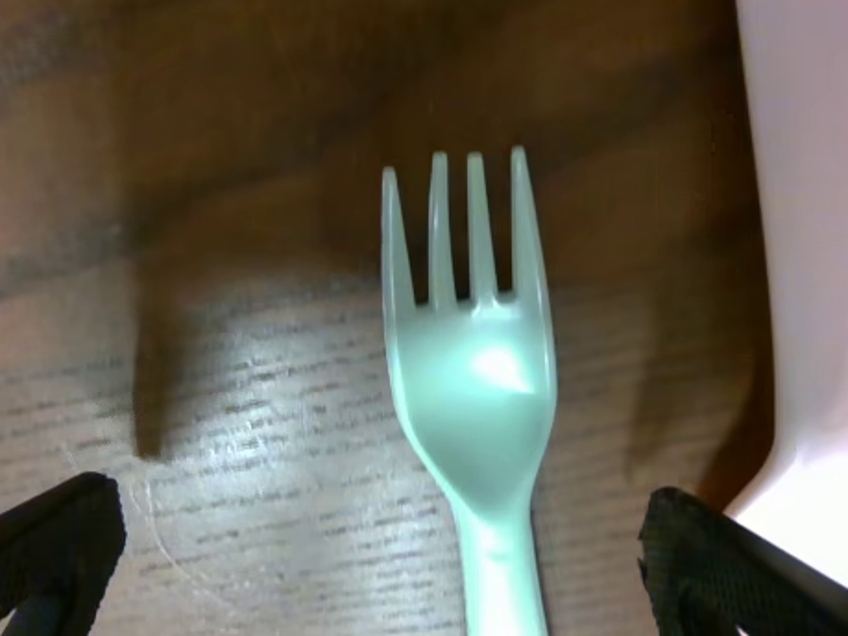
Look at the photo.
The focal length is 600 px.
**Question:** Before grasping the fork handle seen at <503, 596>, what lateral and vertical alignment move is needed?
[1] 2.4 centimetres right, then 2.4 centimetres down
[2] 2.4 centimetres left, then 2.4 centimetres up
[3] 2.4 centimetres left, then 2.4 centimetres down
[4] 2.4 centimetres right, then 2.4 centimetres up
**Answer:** 1

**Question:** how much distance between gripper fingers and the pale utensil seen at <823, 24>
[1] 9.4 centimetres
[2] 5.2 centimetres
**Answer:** 1

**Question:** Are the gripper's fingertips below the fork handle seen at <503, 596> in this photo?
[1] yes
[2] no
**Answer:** 2

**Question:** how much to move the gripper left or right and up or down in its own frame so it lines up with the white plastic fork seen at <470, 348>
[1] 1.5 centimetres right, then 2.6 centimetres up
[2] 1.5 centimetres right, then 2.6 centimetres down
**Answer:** 1

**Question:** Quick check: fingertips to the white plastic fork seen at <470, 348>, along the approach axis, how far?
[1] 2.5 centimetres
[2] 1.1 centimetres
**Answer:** 2

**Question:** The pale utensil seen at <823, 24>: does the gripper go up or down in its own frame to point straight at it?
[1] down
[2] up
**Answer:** 2

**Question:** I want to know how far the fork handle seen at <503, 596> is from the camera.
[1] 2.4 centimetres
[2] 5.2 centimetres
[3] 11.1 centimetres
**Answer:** 3

